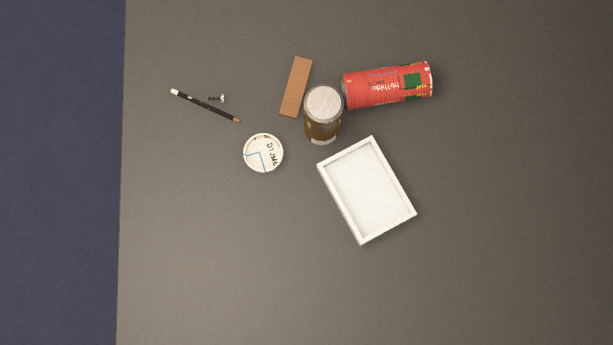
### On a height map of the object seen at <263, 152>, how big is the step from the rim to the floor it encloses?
1.2 cm

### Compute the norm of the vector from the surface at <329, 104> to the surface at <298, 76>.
15.4 cm

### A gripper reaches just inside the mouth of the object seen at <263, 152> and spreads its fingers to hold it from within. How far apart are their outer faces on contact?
5.2 cm

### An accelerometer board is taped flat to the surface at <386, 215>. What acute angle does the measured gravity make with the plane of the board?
90 deg

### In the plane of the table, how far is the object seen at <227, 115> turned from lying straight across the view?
25 deg

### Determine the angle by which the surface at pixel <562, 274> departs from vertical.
90 deg

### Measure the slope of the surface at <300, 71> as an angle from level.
0 deg

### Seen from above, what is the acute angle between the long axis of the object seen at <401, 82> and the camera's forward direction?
79 deg

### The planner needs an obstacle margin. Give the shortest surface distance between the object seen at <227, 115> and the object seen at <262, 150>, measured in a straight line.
3.1 cm

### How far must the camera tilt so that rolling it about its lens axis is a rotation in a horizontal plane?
11 deg

